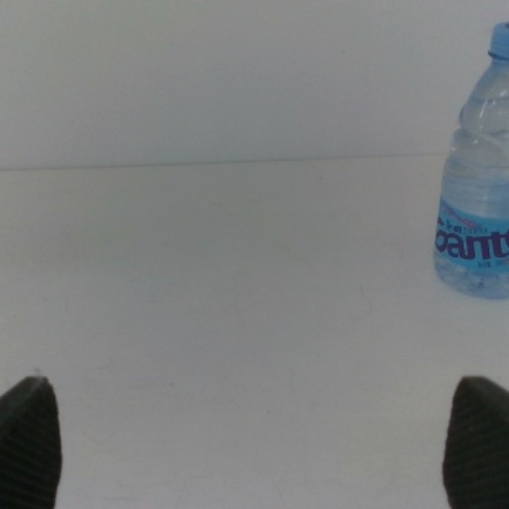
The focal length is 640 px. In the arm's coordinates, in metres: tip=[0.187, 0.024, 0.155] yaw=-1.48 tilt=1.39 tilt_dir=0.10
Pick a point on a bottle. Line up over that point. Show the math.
Bottle: at (499, 170)
Spot straight below the gripper: below the image
Offset right in the image ≈ 0.150 m
Offset up in the image ≈ 0.257 m
Image right, in the arm's axes = (cos(yaw), sin(yaw)) = (cos(-1.48), sin(-1.48)) = (0.091, -0.996)
Image up, in the arm's axes = (-sin(yaw), cos(yaw)) = (0.996, 0.091)
Move = offset right * image right + offset up * image up = 0.150 * (0.091, -0.996) + 0.257 * (0.996, 0.091) = (0.270, -0.126) m
Goal = tip + move = (0.187, 0.024) + (0.270, -0.126) = (0.457, -0.102) m
Length of the move = sqrt(0.270^2 + (-0.126)^2) = 0.298 m
Already lined up (within 0.02 m)? 0.298 >= 0.02, so no
